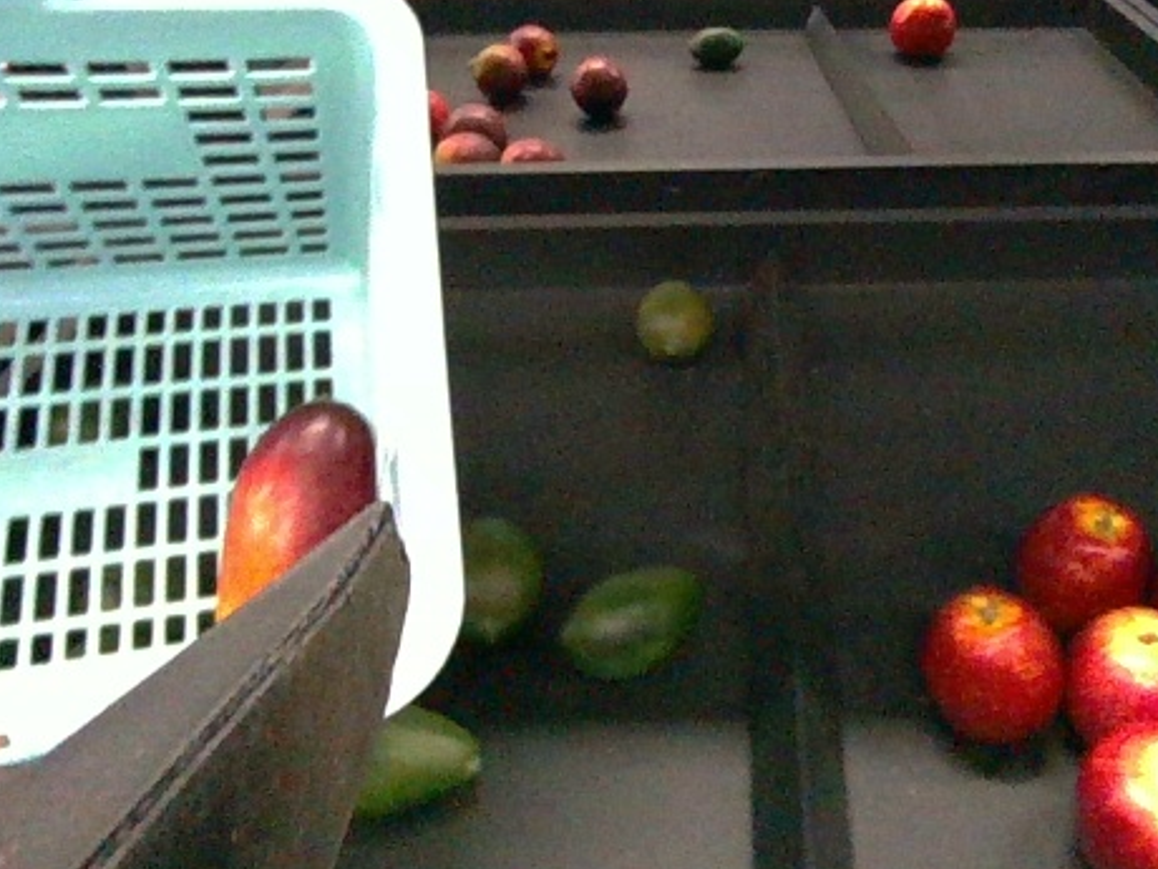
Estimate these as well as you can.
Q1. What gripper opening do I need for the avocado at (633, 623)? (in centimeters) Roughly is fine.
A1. 6 centimeters.

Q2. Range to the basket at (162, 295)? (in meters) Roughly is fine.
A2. 0.51 meters.

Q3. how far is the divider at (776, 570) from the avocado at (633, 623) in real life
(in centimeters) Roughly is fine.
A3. 11 centimeters.

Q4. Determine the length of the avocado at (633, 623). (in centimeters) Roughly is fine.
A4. 8 centimeters.

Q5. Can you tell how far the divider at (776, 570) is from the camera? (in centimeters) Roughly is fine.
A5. 64 centimeters.

